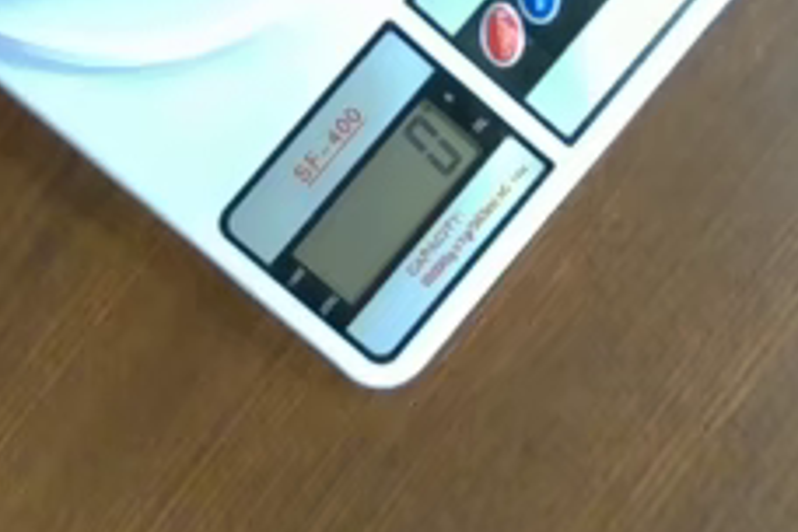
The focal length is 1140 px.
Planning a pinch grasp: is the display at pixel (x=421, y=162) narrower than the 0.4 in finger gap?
No.
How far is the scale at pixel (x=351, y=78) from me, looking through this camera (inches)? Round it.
11
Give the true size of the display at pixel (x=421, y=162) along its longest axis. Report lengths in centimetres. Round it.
5
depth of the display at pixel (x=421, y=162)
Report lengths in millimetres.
285
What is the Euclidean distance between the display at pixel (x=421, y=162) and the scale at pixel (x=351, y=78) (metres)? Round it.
0.03
